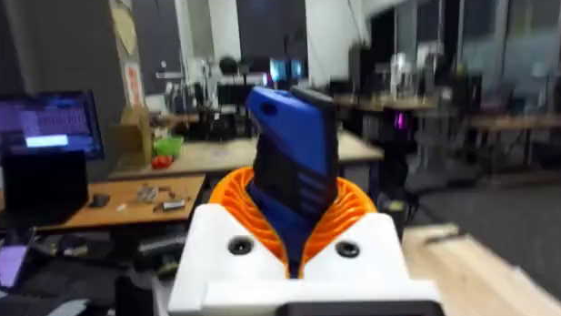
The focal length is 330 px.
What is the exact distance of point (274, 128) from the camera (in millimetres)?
127

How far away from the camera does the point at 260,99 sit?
129 millimetres

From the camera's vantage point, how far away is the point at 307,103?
12.7 cm

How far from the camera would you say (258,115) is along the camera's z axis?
13.0 cm
